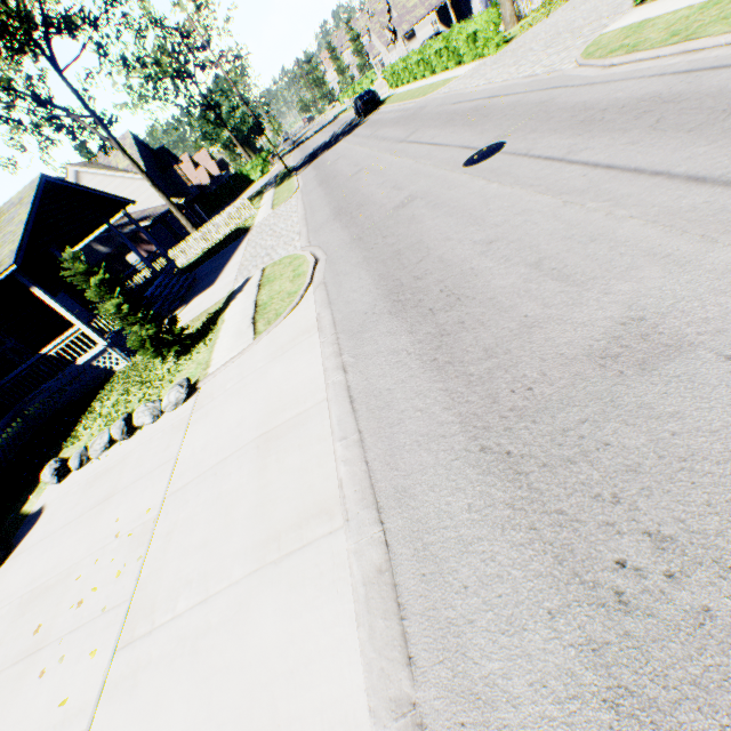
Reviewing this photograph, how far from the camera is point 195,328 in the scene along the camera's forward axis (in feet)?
40.4

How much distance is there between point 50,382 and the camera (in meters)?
14.0

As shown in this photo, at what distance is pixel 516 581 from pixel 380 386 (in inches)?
111

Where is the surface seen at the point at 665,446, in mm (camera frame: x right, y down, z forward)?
(2253, 605, 2746)

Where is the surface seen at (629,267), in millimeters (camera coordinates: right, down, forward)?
(3004, -1109, 4152)

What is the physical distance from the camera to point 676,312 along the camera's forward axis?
3.47 metres

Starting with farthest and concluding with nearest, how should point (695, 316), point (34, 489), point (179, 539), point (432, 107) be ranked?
point (432, 107)
point (34, 489)
point (179, 539)
point (695, 316)

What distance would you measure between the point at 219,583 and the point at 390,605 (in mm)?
2143

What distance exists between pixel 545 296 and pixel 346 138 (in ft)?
97.5

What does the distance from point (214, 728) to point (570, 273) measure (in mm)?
5840

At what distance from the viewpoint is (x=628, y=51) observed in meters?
8.73

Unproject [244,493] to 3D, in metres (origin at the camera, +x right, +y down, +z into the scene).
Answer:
(-1.60, 1.71, 4.85)

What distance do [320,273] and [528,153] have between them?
5462 millimetres

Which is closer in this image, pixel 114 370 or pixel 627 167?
pixel 627 167

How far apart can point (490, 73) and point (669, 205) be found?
15.8m

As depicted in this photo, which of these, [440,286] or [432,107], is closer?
[440,286]

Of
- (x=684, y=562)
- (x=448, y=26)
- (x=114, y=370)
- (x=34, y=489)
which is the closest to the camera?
(x=684, y=562)

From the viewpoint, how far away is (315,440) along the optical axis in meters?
4.91

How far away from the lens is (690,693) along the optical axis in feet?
6.25

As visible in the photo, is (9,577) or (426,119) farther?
(426,119)

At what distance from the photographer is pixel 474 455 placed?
11.6 feet

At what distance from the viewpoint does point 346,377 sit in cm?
559

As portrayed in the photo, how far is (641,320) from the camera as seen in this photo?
3.61 m
